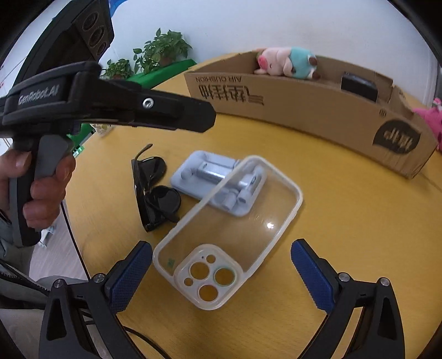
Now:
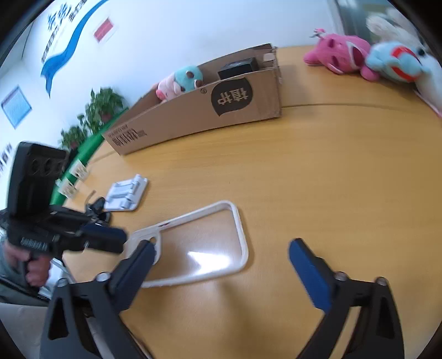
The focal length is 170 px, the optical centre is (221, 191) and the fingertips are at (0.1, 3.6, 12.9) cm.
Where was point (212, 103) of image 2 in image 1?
[378, 129]
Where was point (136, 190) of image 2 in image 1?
[255, 189]
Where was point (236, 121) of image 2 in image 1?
[379, 159]
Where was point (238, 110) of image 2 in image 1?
[392, 153]
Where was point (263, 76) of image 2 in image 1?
[430, 140]
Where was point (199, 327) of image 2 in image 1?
out of view
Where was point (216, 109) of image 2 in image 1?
[376, 137]
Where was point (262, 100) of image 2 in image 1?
[412, 158]
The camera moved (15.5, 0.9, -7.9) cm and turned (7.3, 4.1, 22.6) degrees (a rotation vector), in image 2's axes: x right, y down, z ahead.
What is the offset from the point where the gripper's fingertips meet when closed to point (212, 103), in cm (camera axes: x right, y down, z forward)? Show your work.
Same point in image 1: (378, 129)
Lens distortion: too large to triangulate
Depth ≈ 23.3 cm
Right of the camera ≈ -1.4 cm
Down from the camera ≈ -13.4 cm
Offset = (right, down, depth) − fingertips = (-1.4, -13.4, 23.3) − (0.1, 3.6, 12.9) = (-1.5, -17.0, 10.4) cm
Between the fingers? no
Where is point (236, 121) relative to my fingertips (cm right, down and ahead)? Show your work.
Same point in image 1: (379, 159)
Lens distortion: too large to triangulate
Depth ≈ 25.7 cm
Right of the camera ≈ 2.4 cm
Down from the camera ≈ -11.2 cm
Offset = (right, down, depth) − fingertips = (2.4, -11.2, 25.7) − (0.1, 3.6, 12.9) = (2.3, -14.8, 12.8) cm
Between the fingers? no
